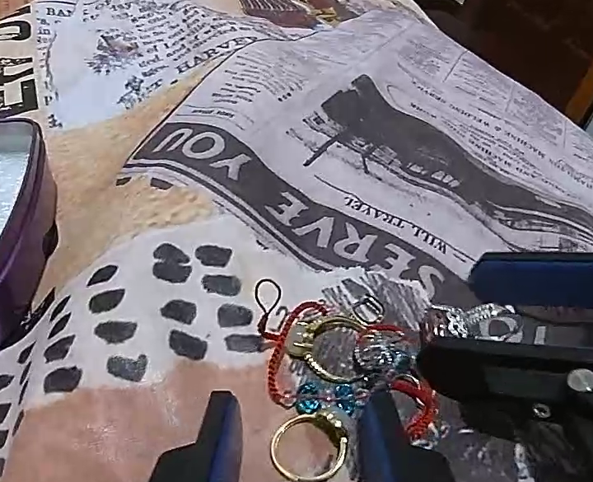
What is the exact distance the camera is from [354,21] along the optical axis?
1.211ft

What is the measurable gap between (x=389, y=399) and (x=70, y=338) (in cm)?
8.7

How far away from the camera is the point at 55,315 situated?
14.2 cm

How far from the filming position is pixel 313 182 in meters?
0.193

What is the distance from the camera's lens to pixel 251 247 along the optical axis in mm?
159

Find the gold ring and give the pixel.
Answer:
(308, 448)

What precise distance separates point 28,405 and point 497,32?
7.268 feet

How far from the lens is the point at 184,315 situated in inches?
5.48

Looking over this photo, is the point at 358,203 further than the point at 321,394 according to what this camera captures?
Yes

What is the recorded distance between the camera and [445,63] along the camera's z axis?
0.340 metres

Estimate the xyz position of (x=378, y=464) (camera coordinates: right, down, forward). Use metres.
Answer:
(0.016, 0.044, 0.093)

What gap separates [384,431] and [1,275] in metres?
0.128

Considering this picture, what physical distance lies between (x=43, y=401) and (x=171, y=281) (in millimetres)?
51

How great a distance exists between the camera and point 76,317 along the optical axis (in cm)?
13.4

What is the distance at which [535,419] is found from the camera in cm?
10.5

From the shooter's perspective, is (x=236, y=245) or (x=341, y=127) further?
(x=341, y=127)

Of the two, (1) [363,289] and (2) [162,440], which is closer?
(2) [162,440]

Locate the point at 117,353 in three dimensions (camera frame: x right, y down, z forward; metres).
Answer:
(-0.047, 0.029, 0.125)
